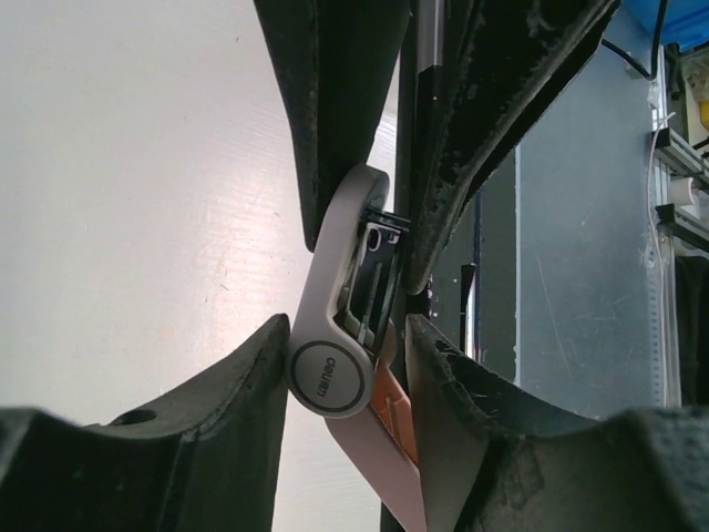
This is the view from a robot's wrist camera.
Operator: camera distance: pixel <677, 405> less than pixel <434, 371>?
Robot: No.
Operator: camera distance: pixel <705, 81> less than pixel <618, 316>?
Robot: No.
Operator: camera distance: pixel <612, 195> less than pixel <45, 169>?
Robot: No.
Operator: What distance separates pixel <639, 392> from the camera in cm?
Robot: 62.2
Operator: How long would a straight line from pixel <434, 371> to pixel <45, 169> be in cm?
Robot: 21.4
